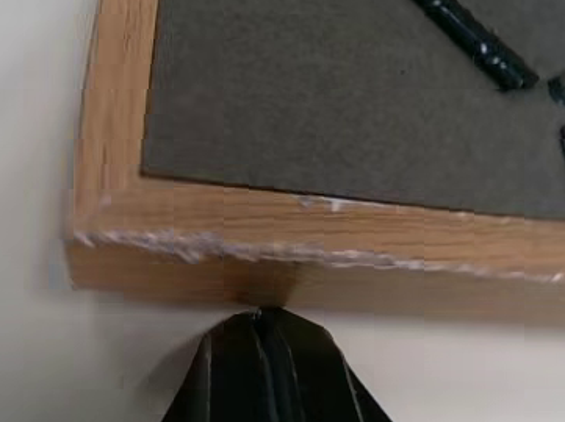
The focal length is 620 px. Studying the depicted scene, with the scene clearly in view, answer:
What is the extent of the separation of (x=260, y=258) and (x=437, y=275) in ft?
0.08

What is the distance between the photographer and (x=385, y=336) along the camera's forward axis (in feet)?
0.31

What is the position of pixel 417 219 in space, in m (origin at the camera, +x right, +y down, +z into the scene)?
(0.018, 0.001, 0.089)

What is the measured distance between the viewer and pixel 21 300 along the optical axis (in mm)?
96

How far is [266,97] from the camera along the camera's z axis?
0.314 feet

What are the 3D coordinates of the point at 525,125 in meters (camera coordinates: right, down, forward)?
(0.039, -0.014, 0.106)

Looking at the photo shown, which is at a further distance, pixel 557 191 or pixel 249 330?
pixel 557 191

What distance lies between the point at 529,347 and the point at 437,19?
5.8 centimetres

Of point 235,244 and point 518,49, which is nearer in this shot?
point 235,244

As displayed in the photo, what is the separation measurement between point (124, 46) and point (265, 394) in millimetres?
56

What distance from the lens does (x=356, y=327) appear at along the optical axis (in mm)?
94

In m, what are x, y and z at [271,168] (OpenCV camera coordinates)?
(-0.002, -0.006, 0.089)

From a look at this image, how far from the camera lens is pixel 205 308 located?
9.2cm

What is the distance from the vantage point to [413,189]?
0.09 metres

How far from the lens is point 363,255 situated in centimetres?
8.4

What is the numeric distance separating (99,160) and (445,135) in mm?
53

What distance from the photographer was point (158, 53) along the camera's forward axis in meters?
0.09

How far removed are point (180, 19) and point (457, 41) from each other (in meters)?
0.05

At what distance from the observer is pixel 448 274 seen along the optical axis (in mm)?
86
